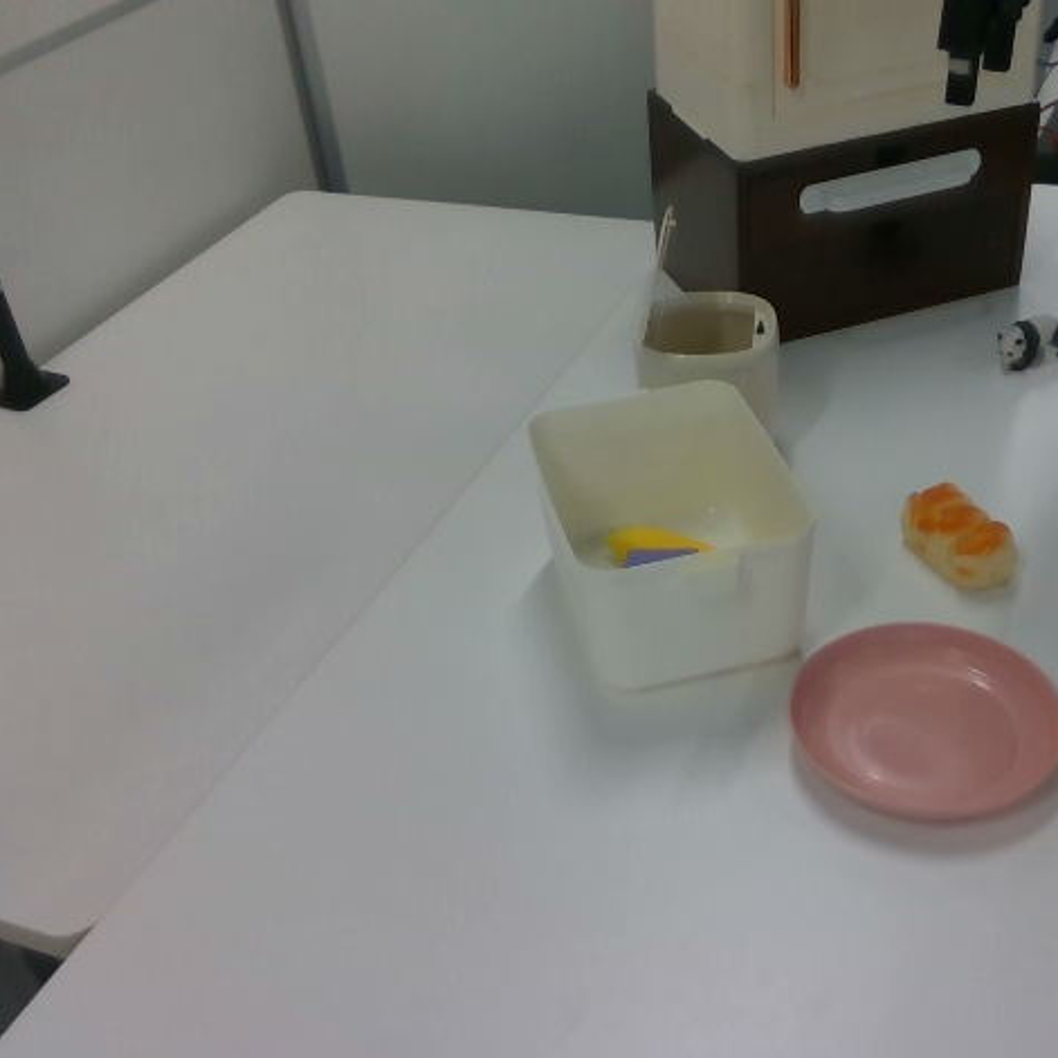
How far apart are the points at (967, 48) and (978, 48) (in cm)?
2.2
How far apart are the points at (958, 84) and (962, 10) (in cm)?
6.0
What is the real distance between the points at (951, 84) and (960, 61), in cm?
1.8
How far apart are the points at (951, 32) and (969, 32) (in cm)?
3.2
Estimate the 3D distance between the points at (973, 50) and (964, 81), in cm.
3.1
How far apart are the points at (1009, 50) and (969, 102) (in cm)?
9.4
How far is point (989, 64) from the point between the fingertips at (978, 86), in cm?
4.4
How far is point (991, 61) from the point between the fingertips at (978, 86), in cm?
4.4
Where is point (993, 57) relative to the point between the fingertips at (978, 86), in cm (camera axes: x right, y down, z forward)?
1.9, -3.2, 2.5
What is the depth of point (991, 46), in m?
1.11
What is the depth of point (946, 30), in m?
1.00
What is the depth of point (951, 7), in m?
0.99
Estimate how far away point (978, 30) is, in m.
1.01
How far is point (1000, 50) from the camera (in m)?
1.10
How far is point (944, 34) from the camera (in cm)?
100.2
